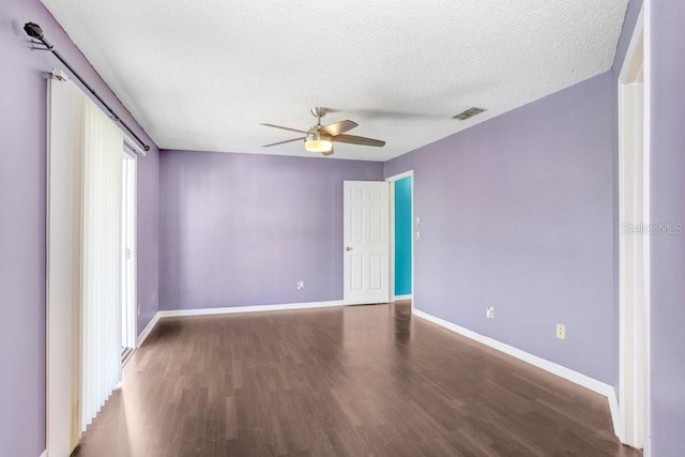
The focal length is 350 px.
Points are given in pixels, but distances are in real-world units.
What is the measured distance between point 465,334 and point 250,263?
11.0 feet

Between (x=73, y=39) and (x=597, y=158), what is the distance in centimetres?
381

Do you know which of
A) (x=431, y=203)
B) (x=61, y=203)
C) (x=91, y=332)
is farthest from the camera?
(x=431, y=203)

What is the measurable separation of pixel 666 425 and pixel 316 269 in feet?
16.7

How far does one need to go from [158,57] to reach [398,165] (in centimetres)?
409

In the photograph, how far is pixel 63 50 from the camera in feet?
6.83

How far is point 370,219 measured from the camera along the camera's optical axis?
6156 millimetres

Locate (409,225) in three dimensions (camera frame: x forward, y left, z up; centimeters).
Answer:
(674, -130, 6)

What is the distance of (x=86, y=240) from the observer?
7.27 feet

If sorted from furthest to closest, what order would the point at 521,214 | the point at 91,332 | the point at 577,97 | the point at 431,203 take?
the point at 431,203 → the point at 521,214 → the point at 577,97 → the point at 91,332

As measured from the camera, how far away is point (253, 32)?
2.11m

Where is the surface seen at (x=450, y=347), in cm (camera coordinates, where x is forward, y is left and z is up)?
(381, -119, -131)

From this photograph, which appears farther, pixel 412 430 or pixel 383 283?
pixel 383 283

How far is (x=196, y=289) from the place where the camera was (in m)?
5.34

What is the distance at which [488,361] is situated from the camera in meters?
3.40

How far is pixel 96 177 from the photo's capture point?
2.39 meters

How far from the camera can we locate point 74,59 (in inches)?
88.2

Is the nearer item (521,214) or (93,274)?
(93,274)

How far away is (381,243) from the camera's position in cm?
620

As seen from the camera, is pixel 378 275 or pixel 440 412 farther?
pixel 378 275

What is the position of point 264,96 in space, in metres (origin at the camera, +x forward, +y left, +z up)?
(3.16, 0.71, 1.20)

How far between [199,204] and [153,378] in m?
2.95

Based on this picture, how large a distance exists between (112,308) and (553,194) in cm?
384
